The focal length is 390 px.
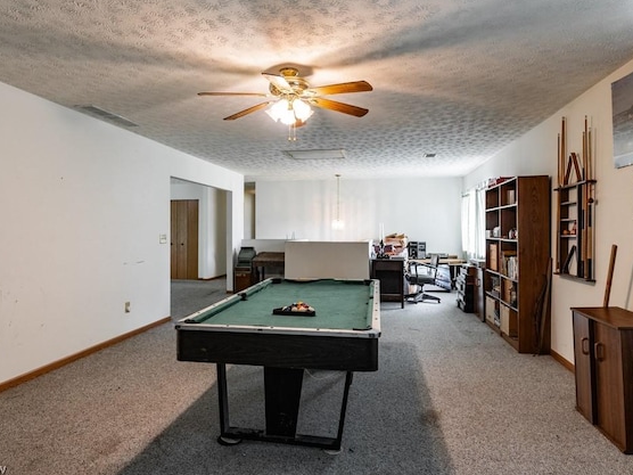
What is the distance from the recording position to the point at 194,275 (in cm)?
939

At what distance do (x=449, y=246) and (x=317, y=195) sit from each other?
3.24m

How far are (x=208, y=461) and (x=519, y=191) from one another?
376cm

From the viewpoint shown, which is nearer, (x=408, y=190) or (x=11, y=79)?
(x=11, y=79)

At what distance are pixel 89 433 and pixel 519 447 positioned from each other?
2672 millimetres

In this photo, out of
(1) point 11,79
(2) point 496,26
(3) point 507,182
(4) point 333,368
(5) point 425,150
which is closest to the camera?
(4) point 333,368

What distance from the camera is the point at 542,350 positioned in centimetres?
407

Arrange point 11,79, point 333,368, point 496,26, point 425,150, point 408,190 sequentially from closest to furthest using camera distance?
point 333,368, point 496,26, point 11,79, point 425,150, point 408,190

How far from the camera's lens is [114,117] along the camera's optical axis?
3980 millimetres

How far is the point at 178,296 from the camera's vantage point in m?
7.12

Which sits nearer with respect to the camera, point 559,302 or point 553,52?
point 553,52

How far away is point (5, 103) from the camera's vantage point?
305 cm

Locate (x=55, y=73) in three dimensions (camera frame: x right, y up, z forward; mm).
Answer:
(-1982, 1243, 2854)

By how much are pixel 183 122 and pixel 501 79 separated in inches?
121

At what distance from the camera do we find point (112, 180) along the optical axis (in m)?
4.27

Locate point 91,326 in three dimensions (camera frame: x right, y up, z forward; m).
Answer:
(-2.36, -0.93, 3.97)

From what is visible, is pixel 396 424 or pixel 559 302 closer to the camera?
pixel 396 424

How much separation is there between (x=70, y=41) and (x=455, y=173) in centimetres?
722

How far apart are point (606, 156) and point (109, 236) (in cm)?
476

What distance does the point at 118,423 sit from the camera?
2.56 metres

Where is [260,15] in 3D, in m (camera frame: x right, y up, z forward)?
(-0.31, 1.22, 2.11)

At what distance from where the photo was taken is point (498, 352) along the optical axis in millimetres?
4146

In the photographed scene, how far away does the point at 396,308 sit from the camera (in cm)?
636
